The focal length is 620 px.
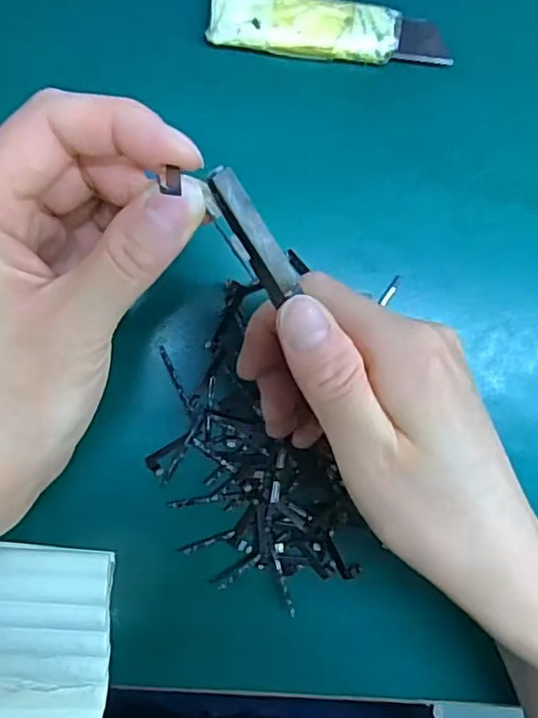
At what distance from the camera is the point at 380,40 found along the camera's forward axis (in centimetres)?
28.2

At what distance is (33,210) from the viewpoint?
18.0 cm

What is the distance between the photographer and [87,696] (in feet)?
0.861

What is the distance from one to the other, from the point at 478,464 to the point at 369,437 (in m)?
0.035

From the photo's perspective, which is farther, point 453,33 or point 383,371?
point 453,33

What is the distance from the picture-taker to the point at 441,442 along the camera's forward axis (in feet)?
0.617

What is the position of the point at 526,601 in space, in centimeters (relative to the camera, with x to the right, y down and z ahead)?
(8.3, 7.8, 19.9)

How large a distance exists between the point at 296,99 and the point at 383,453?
17.6 centimetres

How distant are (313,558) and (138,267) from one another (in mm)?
173

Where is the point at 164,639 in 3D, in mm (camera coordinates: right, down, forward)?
(-50, 135, 293)

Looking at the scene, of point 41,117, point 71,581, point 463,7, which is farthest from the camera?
point 463,7

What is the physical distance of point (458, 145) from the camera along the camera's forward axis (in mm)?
295

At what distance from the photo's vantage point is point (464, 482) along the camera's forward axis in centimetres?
18.9

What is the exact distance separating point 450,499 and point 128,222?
0.125 metres

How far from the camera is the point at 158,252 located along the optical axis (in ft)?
0.590

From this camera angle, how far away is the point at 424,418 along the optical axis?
0.190 metres

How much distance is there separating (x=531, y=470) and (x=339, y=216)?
15.2cm

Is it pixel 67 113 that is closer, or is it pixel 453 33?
pixel 67 113

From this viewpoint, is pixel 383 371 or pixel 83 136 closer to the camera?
pixel 83 136

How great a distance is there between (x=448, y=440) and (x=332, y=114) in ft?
0.560

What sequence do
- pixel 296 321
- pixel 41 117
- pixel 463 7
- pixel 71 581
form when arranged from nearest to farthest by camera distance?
1. pixel 41 117
2. pixel 296 321
3. pixel 71 581
4. pixel 463 7

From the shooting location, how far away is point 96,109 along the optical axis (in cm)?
16.6

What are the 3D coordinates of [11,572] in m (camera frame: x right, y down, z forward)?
(-0.112, 0.093, 0.264)
